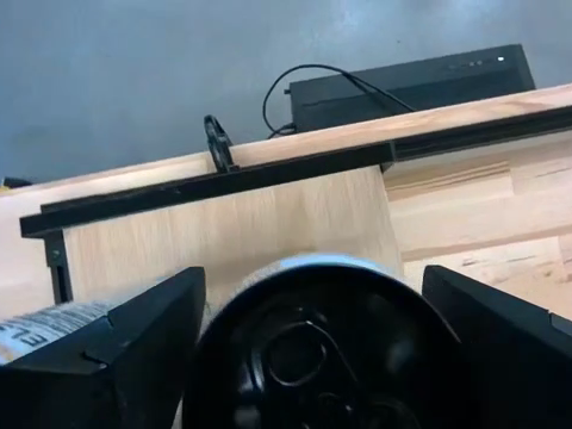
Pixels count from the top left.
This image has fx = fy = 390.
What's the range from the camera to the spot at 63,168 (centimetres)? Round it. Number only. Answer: 131
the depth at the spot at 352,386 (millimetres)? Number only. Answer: 85
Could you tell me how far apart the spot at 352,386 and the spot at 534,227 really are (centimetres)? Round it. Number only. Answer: 36
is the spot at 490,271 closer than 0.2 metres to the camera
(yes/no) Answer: no
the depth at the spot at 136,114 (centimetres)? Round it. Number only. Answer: 131
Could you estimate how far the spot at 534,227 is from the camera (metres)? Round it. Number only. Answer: 0.36
